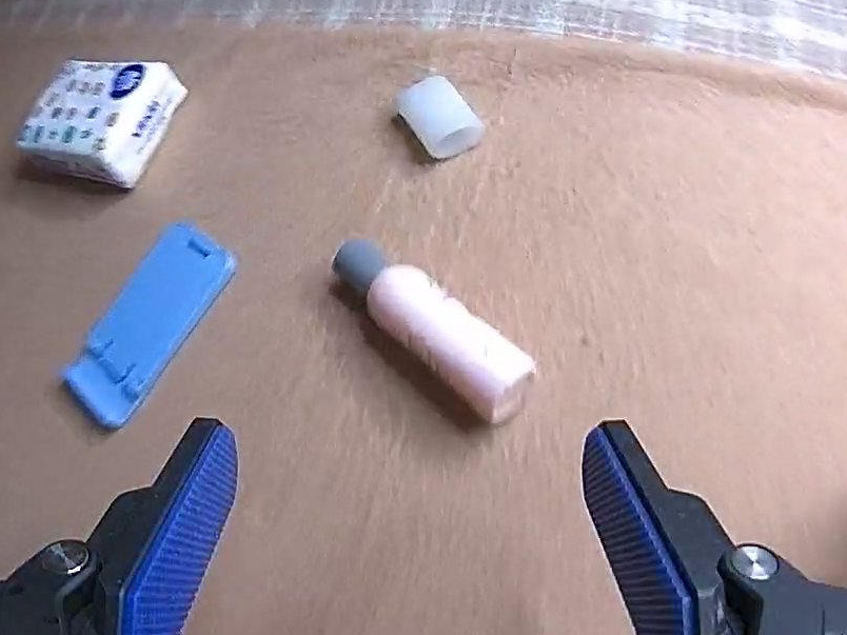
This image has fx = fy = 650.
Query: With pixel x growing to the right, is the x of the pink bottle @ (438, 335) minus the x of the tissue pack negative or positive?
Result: positive
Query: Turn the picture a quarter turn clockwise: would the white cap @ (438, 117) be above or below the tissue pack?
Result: below
